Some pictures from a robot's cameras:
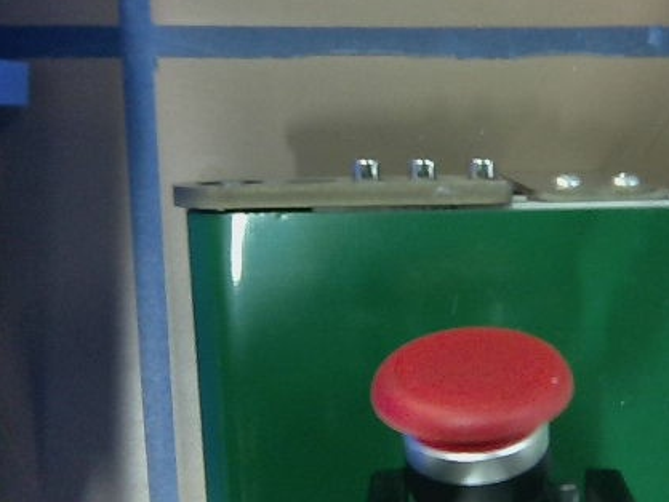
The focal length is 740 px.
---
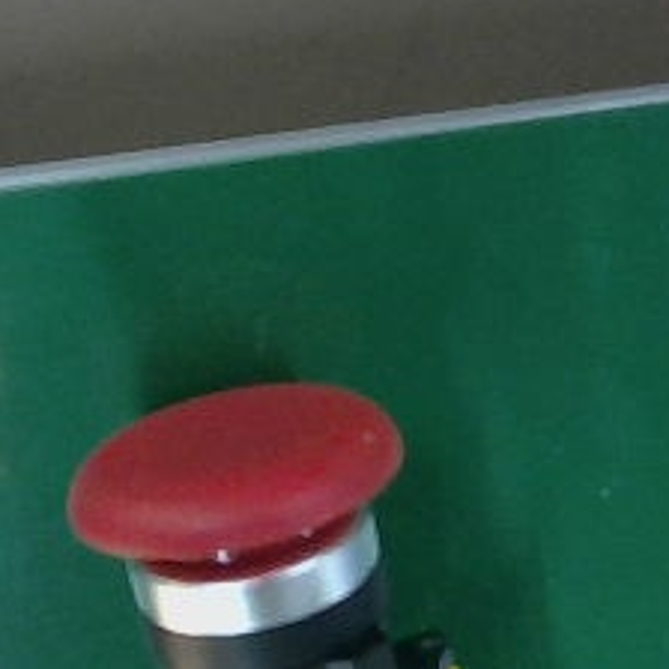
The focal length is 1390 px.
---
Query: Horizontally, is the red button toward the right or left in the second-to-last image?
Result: right
